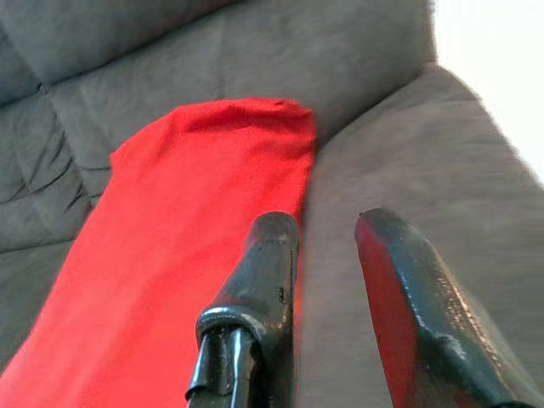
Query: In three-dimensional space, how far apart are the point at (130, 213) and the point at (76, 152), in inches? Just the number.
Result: 12.9
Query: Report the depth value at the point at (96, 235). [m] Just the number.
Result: 0.455
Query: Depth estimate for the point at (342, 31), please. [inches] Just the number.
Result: 17.7
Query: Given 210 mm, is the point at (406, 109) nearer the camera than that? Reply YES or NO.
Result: NO.
